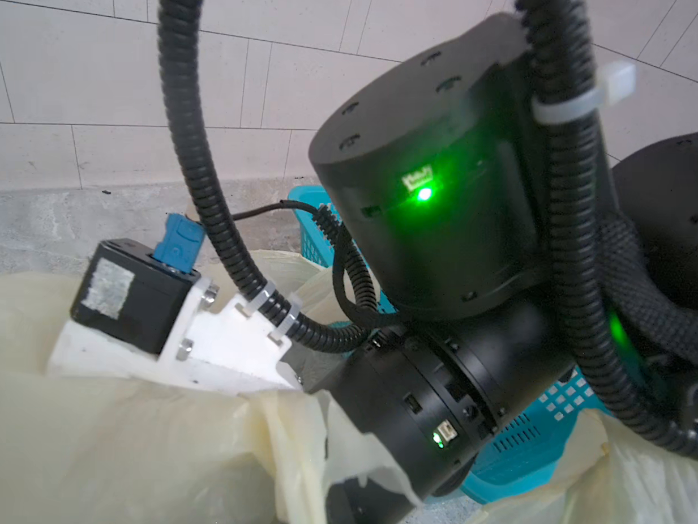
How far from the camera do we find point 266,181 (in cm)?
68.8

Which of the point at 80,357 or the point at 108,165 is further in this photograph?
the point at 108,165

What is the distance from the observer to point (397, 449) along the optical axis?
11.6cm

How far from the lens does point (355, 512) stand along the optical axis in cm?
10.9

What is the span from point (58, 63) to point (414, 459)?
577 millimetres

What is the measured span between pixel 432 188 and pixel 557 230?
3.2cm

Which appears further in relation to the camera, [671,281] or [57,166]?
[57,166]

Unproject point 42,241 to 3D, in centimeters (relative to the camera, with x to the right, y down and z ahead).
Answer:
(-36.0, -2.2, 41.4)

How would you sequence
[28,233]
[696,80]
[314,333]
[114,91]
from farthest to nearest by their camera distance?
1. [696,80]
2. [114,91]
3. [28,233]
4. [314,333]

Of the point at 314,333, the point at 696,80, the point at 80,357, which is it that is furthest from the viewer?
the point at 696,80

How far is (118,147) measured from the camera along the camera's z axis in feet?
1.741

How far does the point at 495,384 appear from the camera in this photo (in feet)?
0.408

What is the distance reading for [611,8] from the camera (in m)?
0.746

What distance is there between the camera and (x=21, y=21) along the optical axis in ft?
1.340

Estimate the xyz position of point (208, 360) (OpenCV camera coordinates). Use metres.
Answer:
(-0.044, 0.028, 0.113)

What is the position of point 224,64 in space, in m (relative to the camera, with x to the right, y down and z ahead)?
(-0.187, -0.271, 0.553)

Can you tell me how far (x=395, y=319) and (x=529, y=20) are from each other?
0.092m

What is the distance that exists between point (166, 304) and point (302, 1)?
59.1cm

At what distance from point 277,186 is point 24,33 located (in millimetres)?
383

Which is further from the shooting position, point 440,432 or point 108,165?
point 108,165

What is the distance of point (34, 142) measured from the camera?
1.539ft

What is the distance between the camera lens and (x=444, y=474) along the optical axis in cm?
12.4

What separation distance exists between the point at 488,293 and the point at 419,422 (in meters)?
0.043
